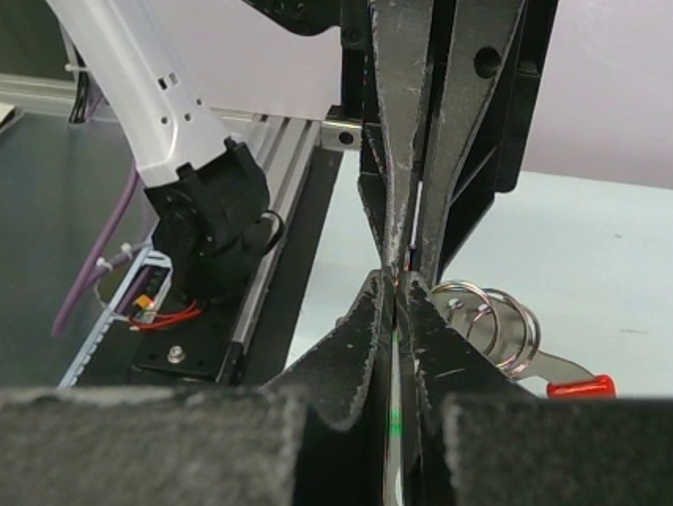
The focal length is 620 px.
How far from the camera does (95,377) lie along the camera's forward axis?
0.520 metres

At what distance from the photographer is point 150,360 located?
0.529 meters

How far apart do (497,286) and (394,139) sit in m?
0.448

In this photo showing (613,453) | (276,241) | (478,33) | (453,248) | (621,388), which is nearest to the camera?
(613,453)

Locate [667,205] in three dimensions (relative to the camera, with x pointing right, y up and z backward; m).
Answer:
(0.392, 0.055, -0.691)

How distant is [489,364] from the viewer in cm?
8.9

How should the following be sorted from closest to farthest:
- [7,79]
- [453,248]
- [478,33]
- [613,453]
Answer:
[613,453], [478,33], [453,248], [7,79]

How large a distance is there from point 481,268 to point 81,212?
42.0cm

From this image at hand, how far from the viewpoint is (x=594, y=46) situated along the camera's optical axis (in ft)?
2.188

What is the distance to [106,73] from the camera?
0.450m

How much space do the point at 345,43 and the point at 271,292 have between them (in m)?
0.410

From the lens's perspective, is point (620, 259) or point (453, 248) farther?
point (620, 259)

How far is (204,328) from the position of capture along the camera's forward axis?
552mm

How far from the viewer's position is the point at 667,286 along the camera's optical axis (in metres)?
0.602

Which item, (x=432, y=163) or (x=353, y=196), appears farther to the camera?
(x=353, y=196)

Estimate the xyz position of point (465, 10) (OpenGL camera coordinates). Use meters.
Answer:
(0.038, 0.072, -0.177)

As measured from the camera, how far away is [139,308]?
0.569m

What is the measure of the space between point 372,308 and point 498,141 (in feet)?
0.354

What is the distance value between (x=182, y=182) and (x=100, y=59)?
0.337ft

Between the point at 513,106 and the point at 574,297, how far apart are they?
0.440 metres

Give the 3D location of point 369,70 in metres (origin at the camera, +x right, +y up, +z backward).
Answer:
(0.011, 0.058, -0.194)

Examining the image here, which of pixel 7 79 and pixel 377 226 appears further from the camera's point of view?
pixel 7 79

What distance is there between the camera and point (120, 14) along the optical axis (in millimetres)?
434
